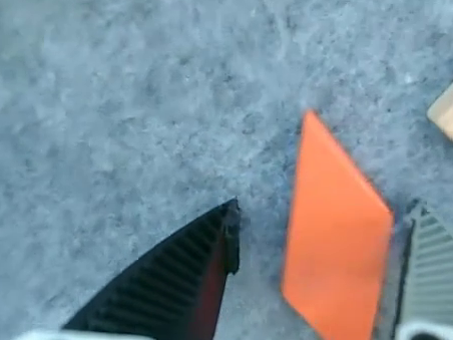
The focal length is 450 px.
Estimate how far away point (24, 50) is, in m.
0.105
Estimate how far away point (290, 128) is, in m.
0.109
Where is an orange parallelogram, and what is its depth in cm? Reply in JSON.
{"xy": [341, 221], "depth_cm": 10.7}
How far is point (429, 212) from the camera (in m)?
0.107
